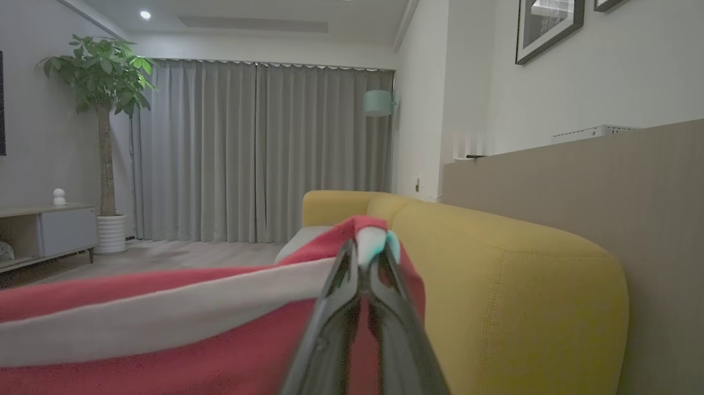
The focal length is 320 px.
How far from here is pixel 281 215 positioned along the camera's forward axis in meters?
3.627

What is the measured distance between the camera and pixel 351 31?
11.105ft

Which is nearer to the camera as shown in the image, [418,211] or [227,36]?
[418,211]

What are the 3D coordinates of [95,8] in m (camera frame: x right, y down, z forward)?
(-2.363, -1.745, 3.015)

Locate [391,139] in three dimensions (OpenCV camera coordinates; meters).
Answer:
(0.448, -0.650, 3.620)

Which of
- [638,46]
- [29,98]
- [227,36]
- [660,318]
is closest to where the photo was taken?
[660,318]

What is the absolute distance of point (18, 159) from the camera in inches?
90.00

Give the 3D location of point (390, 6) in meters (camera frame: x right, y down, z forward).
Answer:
(0.340, -1.680, 2.897)

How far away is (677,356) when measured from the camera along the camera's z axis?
47.0cm

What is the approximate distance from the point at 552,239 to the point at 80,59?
137.69 inches

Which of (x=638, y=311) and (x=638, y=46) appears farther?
(x=638, y=46)

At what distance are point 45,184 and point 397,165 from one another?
294.1 cm

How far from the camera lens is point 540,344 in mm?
527

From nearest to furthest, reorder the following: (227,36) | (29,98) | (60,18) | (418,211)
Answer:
1. (418,211)
2. (29,98)
3. (60,18)
4. (227,36)

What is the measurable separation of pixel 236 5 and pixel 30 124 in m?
1.905

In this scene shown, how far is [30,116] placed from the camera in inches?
93.87

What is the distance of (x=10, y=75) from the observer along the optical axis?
2.232 metres

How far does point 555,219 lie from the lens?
0.825m

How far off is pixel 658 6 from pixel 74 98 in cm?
379.2

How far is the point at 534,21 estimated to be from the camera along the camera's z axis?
1359 millimetres

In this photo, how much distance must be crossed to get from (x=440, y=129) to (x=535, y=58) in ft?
1.863

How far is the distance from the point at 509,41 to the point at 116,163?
367.0 centimetres

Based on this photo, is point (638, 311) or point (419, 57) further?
point (419, 57)
